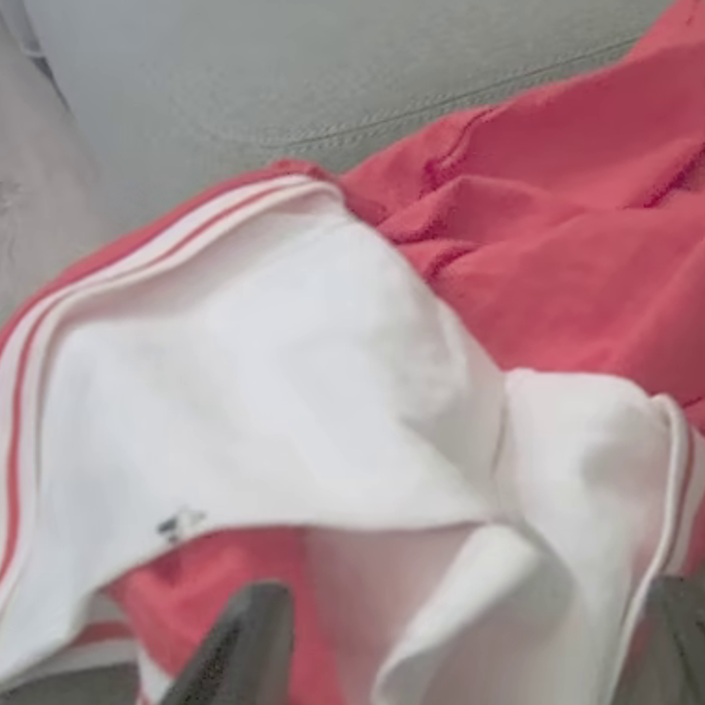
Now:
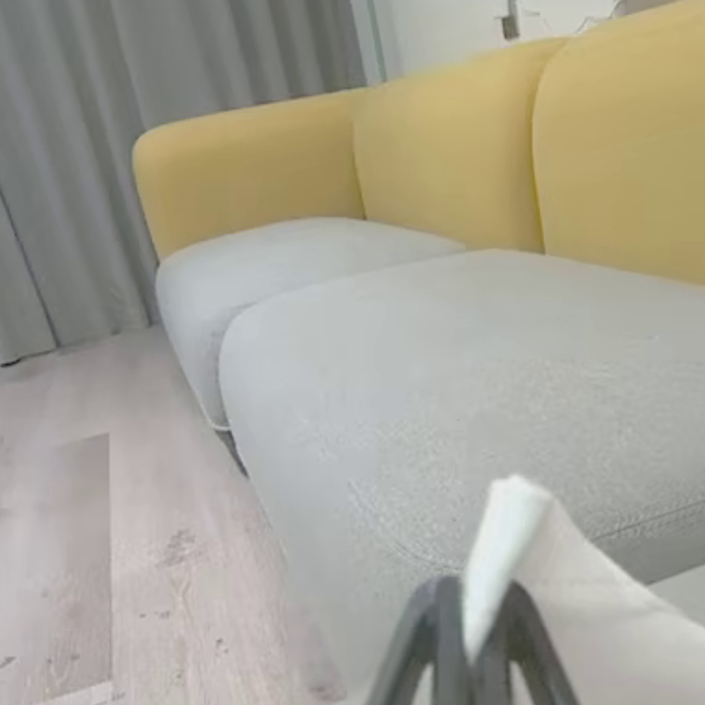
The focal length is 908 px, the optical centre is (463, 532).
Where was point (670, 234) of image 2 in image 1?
out of view
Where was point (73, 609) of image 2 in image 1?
out of view
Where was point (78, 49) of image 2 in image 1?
out of view
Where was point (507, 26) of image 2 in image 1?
out of view
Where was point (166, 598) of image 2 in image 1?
out of view
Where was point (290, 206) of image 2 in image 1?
out of view
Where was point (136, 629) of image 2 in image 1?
out of view
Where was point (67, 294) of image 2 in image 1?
out of view
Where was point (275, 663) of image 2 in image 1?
hidden
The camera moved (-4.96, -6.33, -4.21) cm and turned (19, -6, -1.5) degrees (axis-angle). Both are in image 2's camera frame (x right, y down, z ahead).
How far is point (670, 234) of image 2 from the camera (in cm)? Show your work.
In image 1: out of view, so can't triangulate
Estimated depth ≈ 123.6 cm
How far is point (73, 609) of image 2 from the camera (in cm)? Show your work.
In image 1: out of view, so can't triangulate
Estimated depth ≈ 135.1 cm
